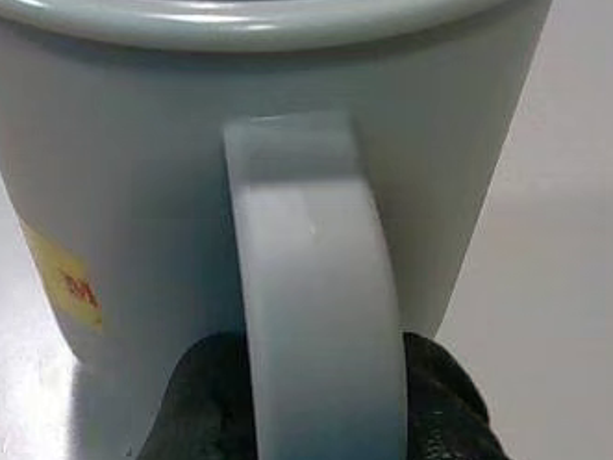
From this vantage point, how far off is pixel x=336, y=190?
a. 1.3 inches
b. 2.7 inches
b.
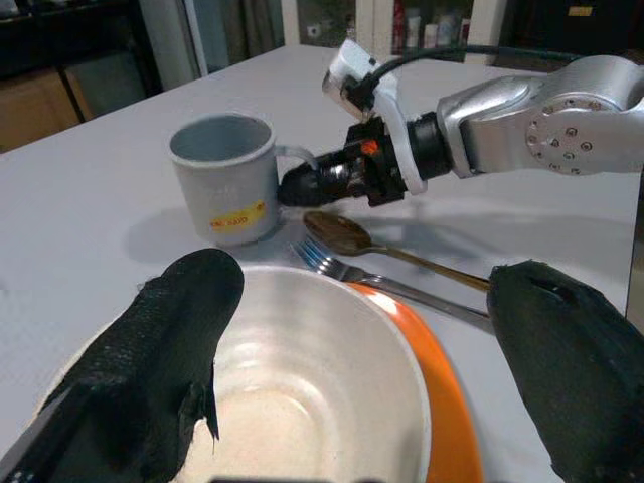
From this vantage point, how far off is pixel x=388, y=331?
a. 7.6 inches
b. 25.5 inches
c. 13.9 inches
a.
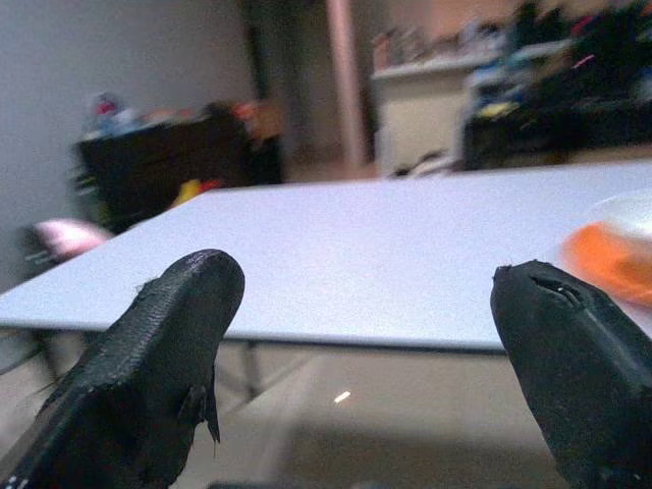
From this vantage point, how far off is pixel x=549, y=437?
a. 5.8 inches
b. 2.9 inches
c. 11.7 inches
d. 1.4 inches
b.
